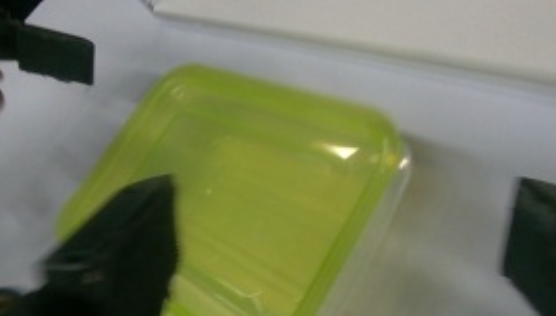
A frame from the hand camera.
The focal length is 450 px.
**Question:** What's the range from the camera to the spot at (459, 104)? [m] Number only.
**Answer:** 0.213

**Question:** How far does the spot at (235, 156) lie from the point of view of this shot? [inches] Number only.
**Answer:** 10.4

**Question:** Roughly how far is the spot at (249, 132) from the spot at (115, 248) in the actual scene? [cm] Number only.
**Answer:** 20.0

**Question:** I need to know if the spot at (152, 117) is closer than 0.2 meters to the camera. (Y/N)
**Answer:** N.

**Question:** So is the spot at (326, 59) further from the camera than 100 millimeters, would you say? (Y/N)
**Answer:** Y.

